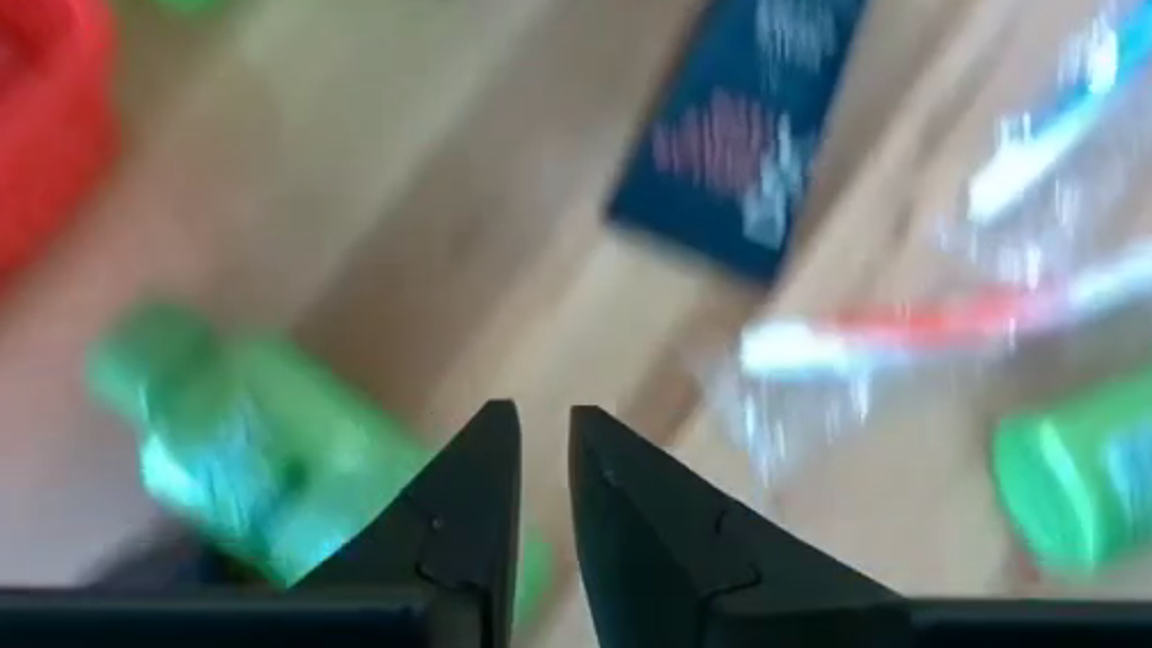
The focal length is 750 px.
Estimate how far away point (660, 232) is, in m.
0.171
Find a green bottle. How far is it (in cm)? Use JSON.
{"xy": [278, 461], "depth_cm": 13.7}
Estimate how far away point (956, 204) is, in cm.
18.7
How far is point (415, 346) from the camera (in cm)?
16.6
